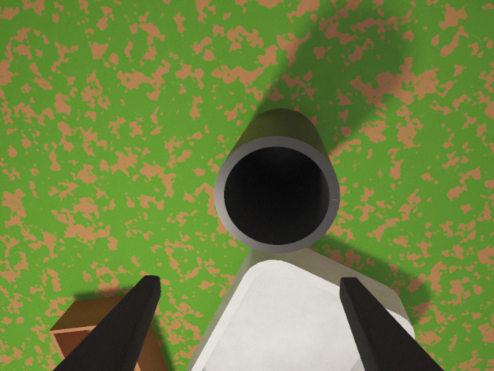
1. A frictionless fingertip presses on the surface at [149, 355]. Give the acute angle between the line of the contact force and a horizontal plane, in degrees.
Approx. 0°
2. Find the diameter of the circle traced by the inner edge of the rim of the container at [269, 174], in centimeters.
Approx. 5 centimetres
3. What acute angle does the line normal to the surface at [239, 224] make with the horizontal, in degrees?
Approx. 1°
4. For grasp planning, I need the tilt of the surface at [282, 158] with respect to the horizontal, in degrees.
Approx. 0°
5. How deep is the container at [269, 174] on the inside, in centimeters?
Approx. 9 centimetres
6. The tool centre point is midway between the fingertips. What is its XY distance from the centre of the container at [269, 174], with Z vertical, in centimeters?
Approx. 1 centimetre
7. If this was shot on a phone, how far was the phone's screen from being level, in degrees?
Approx. 21°
